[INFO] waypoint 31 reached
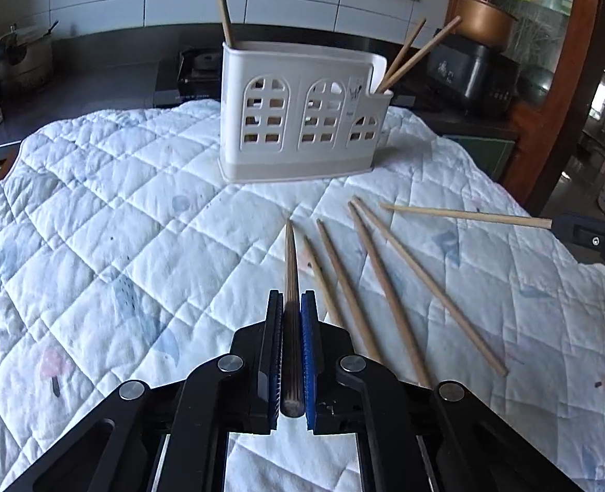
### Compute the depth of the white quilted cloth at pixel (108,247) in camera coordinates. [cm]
24.3 centimetres or so.

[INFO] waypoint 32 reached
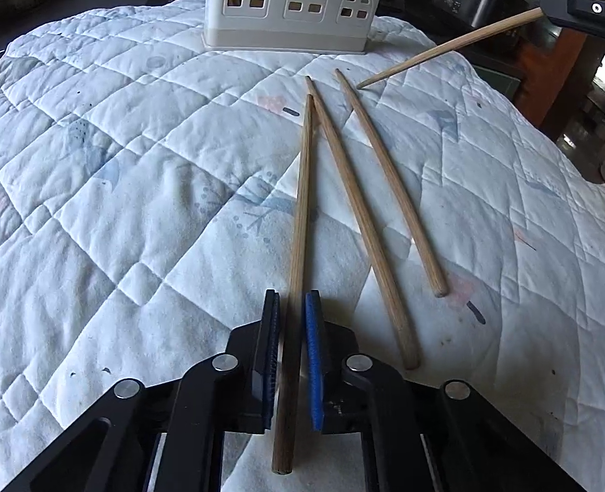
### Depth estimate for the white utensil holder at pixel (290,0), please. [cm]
Roughly 24.9 centimetres from the viewpoint.

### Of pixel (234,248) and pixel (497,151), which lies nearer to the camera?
It's pixel (234,248).

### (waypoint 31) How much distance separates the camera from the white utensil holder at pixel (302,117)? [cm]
30.8 centimetres from the camera.

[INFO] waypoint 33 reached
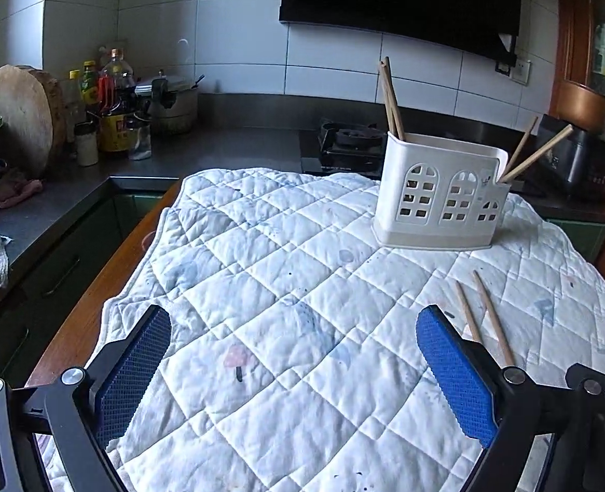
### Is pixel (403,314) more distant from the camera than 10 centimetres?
Yes

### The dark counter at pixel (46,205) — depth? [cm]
Maybe 48.3 centimetres.

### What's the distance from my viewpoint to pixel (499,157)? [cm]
The depth is 40.8 centimetres.

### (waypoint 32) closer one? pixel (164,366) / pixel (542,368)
That would be pixel (164,366).

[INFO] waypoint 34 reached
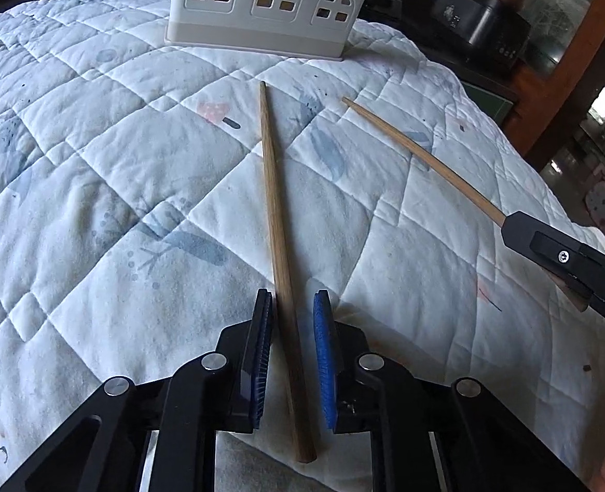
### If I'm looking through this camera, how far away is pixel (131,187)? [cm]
13.9 centimetres, roughly.

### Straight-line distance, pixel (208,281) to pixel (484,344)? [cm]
I get 14.7 centimetres.

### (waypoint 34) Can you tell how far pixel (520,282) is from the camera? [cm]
Approximately 19.2 centimetres.

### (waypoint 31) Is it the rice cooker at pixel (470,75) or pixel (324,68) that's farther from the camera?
The rice cooker at pixel (470,75) lies farther out.

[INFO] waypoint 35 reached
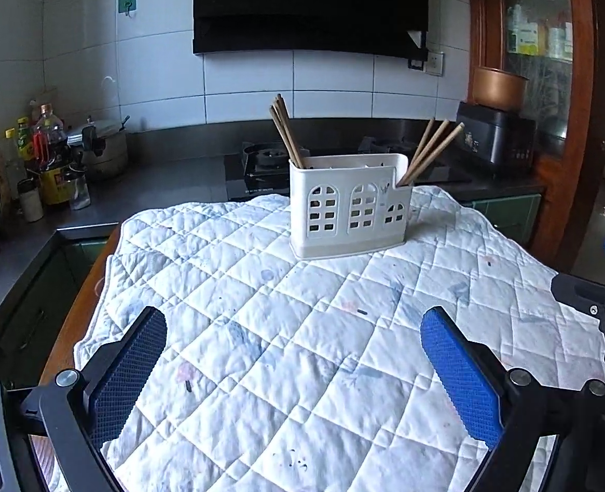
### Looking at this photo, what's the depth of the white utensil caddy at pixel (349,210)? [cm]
Its depth is about 46.6 centimetres.

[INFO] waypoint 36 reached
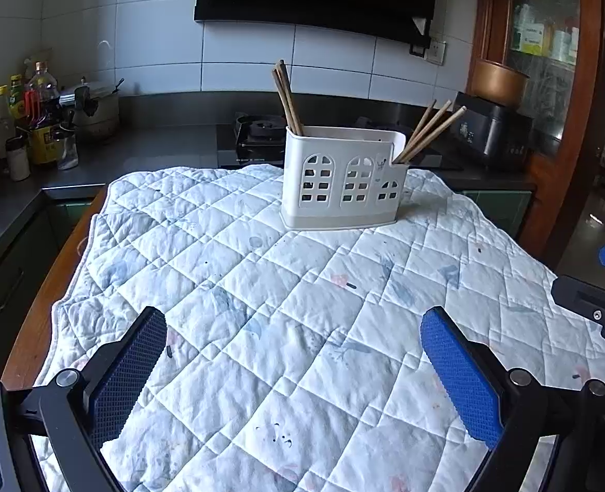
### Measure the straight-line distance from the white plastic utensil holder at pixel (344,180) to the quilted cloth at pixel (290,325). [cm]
It's about 22.8 centimetres.

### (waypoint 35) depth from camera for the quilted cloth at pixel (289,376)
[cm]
I'd estimate 30.4 centimetres.

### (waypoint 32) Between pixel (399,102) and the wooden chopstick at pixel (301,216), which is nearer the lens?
The wooden chopstick at pixel (301,216) is closer to the camera.

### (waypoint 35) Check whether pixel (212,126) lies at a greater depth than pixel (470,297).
Yes

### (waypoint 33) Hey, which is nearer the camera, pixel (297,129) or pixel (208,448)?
Going with pixel (208,448).

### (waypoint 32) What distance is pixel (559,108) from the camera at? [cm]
It's 76.7 centimetres away.

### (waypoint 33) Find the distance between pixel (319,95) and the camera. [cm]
About 104.6 centimetres from the camera.

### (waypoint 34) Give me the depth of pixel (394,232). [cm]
Pixel (394,232) sits about 17.8 centimetres away.

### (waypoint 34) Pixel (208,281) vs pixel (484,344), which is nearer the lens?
Pixel (208,281) is closer.

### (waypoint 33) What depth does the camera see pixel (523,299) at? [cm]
Around 33.5 centimetres.

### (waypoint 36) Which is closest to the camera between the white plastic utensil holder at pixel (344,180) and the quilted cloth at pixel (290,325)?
Looks like the quilted cloth.

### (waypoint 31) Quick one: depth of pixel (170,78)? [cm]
It's about 65.9 centimetres away.

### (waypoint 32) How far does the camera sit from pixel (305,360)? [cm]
It's 11.9 centimetres away.

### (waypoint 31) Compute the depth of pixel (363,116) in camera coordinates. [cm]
The camera is 33.8 centimetres from pixel (363,116).

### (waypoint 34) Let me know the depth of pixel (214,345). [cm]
Pixel (214,345) sits about 11.2 centimetres away.

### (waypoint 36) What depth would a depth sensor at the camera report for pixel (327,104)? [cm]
Somewhere near 114.0 centimetres.

